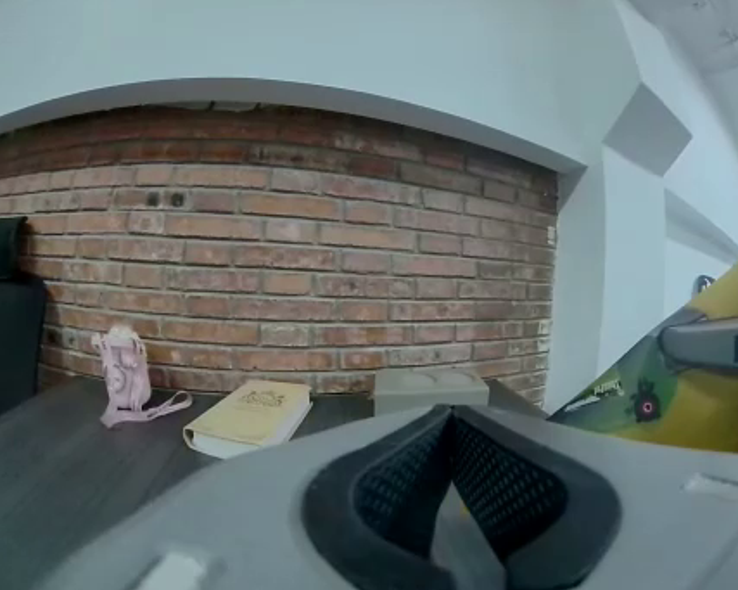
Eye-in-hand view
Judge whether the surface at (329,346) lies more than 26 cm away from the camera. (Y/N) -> Y
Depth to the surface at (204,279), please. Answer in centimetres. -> 59.0 cm
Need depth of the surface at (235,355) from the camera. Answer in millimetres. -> 613 mm
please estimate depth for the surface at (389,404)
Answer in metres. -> 0.511 m
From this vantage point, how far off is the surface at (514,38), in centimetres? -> 46.3 cm
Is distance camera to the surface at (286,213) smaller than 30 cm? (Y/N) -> N
